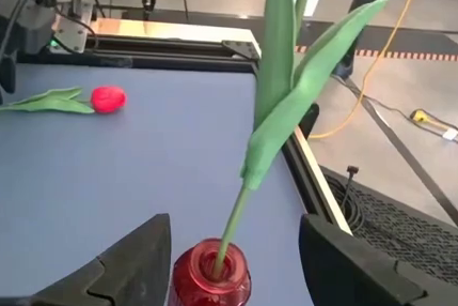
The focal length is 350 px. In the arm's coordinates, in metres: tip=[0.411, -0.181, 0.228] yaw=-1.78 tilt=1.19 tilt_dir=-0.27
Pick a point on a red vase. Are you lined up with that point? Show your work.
Red vase: pixel (208, 291)
Going straight down, the gripper lands: below the picture
Gap right in the picture ≈ 0.010 m
Gap up in the picture ≈ 0.036 m
Picture right, in the arm's axes = (cos(yaw), sin(yaw)) = (cos(-1.78), sin(-1.78)) = (-0.208, -0.978)
Picture up, in the arm's axes = (-sin(yaw), cos(yaw)) = (0.978, -0.208)
Move = gap right × picture right + gap up × picture up = 0.010 × (-0.208, -0.978) + 0.036 × (0.978, -0.208) = (0.033, -0.017) m
Target = tip + move = (0.411, -0.181) + (0.033, -0.017) = (0.444, -0.198) m
Length of the move = √(0.033² + (-0.017)²) = 0.037 m
Lined up (within 0.02 m)? 0.037 ≥ 0.02, so no
